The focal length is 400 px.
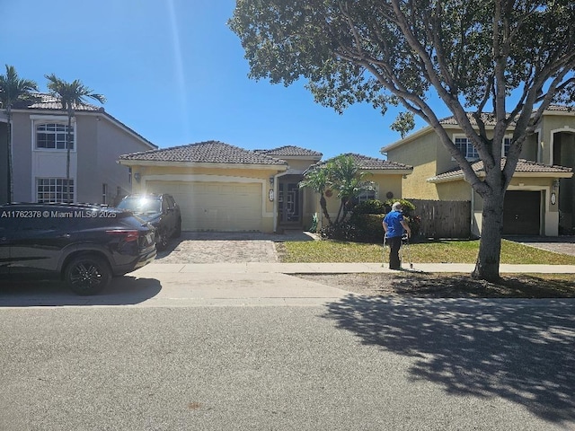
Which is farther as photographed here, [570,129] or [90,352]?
[570,129]

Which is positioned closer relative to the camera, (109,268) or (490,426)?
(490,426)

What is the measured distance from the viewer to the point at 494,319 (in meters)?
6.15

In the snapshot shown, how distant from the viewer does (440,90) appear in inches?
359

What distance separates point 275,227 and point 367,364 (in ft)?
45.5

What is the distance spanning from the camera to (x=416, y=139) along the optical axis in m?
24.4

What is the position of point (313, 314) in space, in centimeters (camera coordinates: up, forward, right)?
(-155, 629, 40)

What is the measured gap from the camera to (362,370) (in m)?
4.14

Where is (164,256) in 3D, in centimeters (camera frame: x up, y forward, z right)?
(-123, 1207, -368)

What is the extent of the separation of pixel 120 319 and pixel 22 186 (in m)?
17.1

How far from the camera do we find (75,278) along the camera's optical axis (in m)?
7.36

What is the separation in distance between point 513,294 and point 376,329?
4.02 metres

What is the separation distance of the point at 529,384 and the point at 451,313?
2.66 m

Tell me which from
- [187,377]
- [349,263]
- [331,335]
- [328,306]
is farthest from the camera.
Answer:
[349,263]

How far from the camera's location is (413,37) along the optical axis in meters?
9.16

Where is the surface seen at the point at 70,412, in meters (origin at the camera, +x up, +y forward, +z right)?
(-1.58, 3.23, -1.74)

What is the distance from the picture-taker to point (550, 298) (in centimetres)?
769

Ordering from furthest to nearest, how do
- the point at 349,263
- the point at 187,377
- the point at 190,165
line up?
the point at 190,165 → the point at 349,263 → the point at 187,377

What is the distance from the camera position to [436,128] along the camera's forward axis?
30.9 feet

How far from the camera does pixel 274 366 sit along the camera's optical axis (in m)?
4.20

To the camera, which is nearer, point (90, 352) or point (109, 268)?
point (90, 352)

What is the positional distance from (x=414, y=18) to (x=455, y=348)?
25.5ft

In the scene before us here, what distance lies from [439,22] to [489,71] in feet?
7.12
